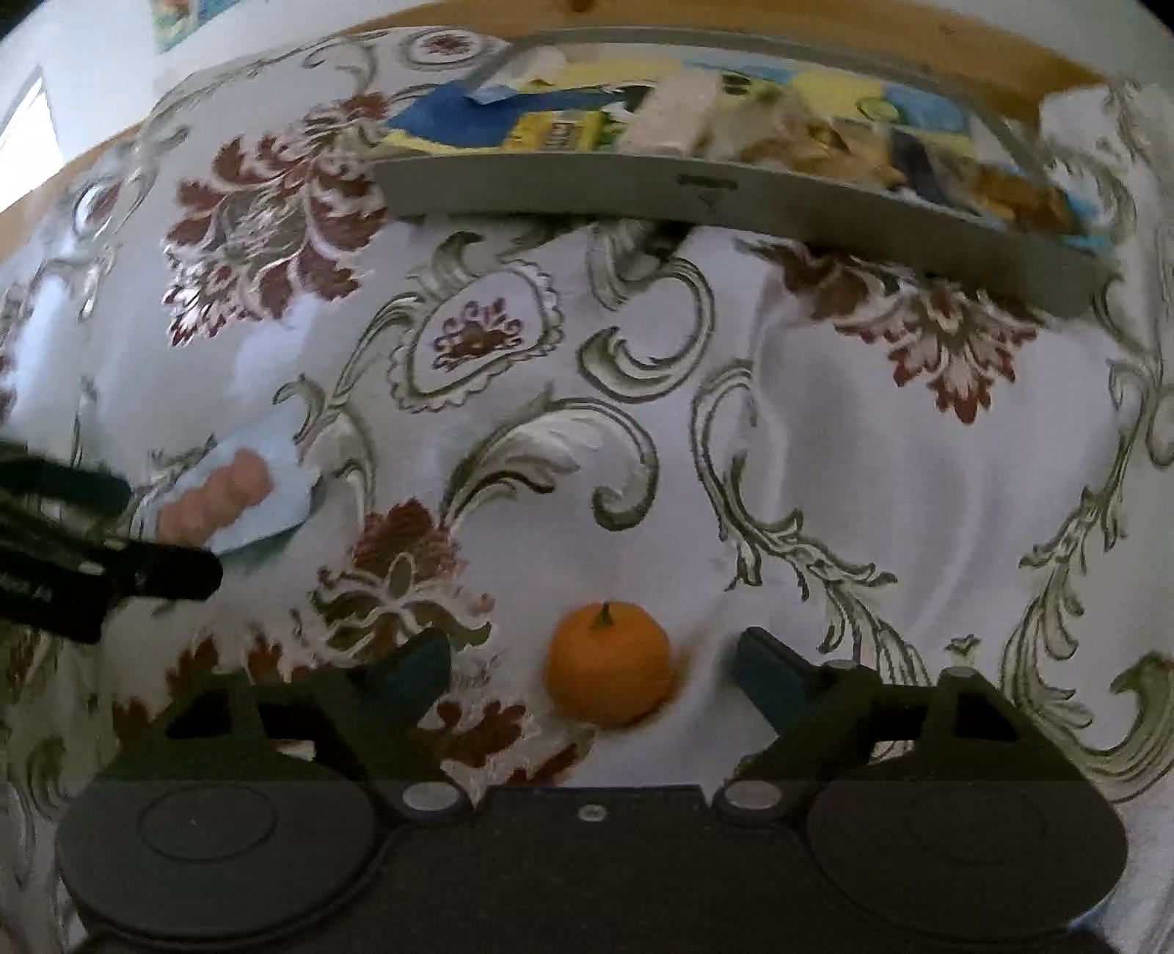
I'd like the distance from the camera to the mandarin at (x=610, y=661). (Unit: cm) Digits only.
14.3
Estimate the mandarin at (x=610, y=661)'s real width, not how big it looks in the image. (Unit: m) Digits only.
0.039
